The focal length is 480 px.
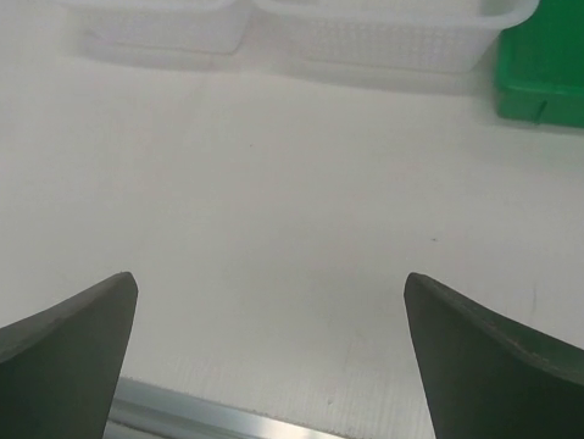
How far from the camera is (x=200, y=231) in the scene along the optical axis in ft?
1.625

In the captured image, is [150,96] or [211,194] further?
[150,96]

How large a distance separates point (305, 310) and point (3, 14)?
0.644 metres

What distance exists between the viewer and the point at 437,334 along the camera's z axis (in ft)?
0.409

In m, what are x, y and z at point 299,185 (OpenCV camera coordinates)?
(0.008, -0.036, 0.505)

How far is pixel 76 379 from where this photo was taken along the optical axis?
10.5 cm

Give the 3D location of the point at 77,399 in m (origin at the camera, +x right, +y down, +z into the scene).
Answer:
(-0.048, 0.040, 0.105)

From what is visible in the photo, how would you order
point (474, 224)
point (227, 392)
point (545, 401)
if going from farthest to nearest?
point (474, 224)
point (227, 392)
point (545, 401)

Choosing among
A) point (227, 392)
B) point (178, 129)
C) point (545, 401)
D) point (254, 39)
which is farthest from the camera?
point (254, 39)

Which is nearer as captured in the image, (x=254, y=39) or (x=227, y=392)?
(x=227, y=392)

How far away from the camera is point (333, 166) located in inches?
20.13

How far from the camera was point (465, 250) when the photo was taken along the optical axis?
0.455m

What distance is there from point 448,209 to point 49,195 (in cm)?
43.5

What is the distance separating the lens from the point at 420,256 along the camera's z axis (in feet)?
1.498

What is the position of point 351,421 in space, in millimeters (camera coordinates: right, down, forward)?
(50, 167, 400)

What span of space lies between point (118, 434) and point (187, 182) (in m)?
0.259

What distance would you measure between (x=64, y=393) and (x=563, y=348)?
0.099 m

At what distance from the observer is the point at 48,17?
68.0 cm

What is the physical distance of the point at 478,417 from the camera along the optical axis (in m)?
0.100

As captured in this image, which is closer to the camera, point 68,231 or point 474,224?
point 474,224

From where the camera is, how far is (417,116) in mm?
527

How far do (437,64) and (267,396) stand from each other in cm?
38.1

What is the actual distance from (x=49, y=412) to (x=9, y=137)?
599 millimetres
